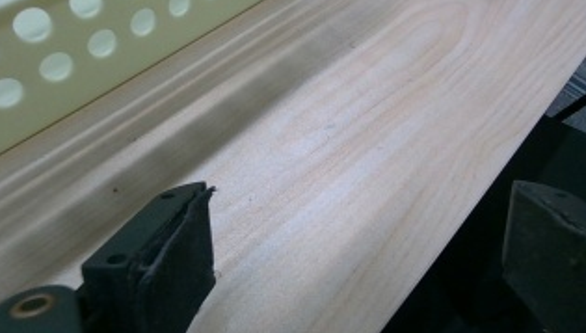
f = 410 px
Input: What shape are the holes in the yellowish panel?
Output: The holes are round.
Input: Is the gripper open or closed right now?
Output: It is open.
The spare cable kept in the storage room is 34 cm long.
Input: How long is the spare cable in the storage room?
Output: The spare cable is 34 cm long.
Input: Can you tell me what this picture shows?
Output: Two dark gripper fingers are held over a pale wood-grain surface, with a yellowish panel full of holes at the upper left.
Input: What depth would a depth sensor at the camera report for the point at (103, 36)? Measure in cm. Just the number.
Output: 12.9
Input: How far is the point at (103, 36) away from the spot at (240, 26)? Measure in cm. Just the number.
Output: 6.0
